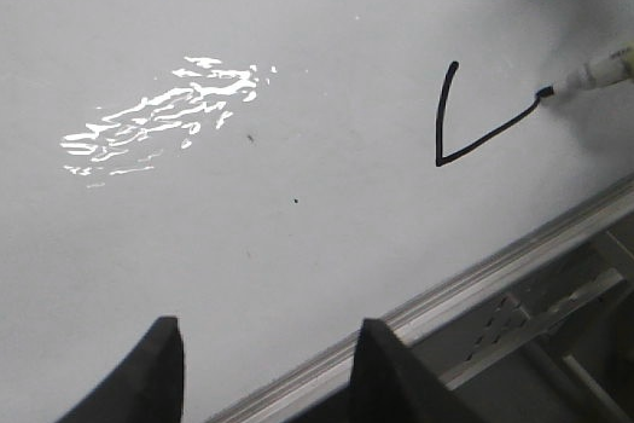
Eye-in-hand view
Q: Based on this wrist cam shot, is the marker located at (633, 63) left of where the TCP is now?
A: Nope.
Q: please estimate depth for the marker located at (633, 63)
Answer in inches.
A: 10.4
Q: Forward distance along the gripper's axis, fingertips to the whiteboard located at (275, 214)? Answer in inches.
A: 5.3
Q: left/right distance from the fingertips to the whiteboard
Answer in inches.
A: right by 0.2
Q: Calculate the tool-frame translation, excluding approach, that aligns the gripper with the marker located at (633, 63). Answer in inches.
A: right by 6.4; up by 1.3
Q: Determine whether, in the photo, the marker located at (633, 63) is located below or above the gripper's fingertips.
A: Above.
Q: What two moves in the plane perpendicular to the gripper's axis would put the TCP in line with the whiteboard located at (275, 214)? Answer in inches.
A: right by 0.2; down by 1.0
